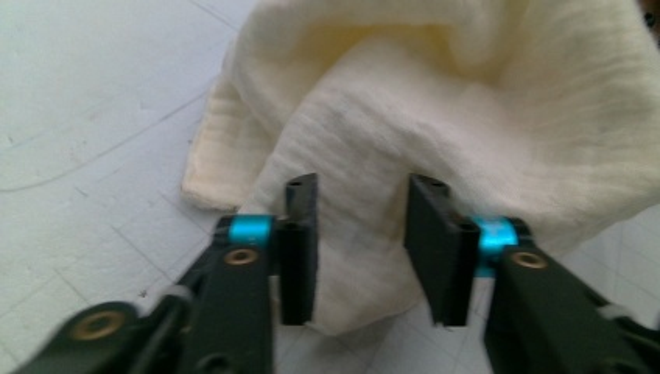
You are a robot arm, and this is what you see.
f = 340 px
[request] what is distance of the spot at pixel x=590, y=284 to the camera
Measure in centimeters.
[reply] 14.1 centimeters.
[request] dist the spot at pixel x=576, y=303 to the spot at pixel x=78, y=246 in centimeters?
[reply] 13.5 centimeters.
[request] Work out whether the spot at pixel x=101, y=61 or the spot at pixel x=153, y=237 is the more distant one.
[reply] The spot at pixel x=101, y=61.
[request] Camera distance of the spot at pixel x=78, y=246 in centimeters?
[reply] 11.0 centimeters.
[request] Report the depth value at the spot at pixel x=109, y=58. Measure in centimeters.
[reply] 16.5 centimeters.
